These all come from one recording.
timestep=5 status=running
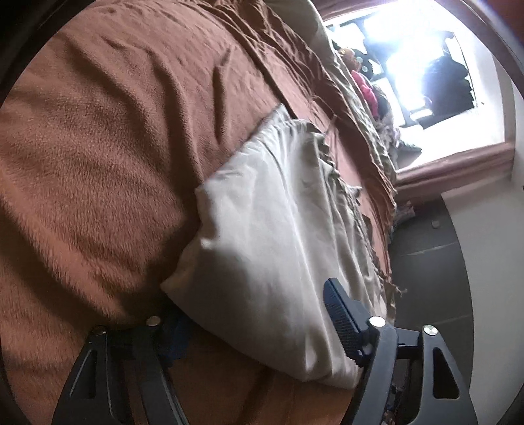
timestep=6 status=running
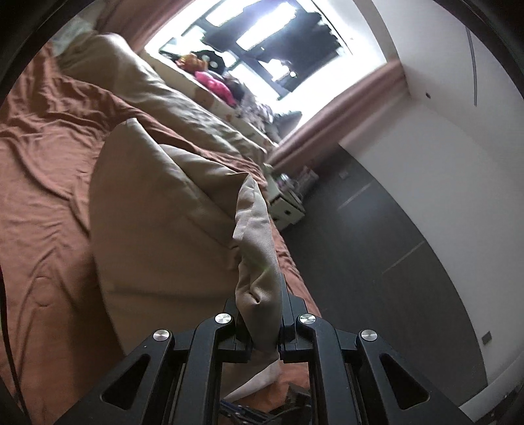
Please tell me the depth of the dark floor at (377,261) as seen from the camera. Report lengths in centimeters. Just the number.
136.3

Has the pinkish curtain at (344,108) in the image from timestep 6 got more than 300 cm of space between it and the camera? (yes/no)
No

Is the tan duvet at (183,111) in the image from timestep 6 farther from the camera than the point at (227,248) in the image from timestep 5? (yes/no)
Yes

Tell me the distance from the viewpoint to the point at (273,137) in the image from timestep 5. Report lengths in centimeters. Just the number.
17.4

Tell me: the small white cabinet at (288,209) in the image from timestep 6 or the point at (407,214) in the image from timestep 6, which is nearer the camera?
point at (407,214) in the image from timestep 6

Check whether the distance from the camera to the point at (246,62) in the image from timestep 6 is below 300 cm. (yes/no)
Yes

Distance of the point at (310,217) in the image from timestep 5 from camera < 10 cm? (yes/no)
No

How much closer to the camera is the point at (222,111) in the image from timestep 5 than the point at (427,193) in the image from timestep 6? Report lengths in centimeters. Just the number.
106.2

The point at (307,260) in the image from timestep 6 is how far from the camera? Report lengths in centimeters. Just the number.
177.3

